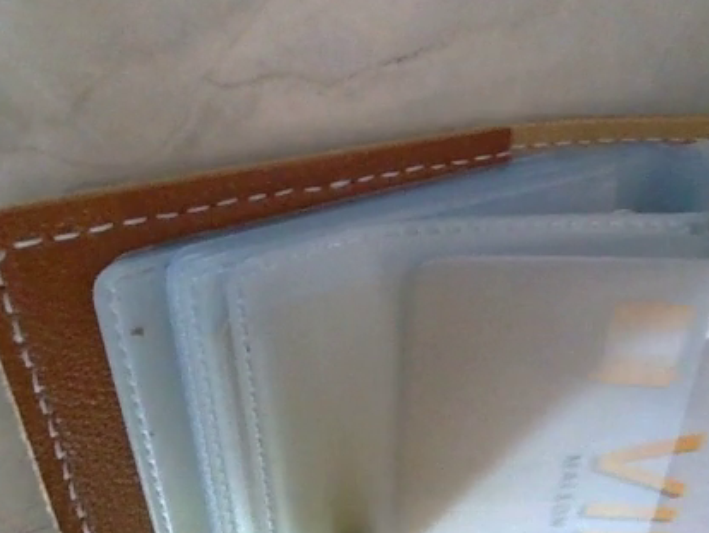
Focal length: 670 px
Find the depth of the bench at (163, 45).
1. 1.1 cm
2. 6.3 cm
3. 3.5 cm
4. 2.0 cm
2
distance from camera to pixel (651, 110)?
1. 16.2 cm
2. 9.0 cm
2
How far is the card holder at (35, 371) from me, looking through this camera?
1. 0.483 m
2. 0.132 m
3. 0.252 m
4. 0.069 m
4
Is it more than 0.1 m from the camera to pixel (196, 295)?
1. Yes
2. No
2
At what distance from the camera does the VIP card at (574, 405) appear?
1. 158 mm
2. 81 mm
2
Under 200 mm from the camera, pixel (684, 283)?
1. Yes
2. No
1
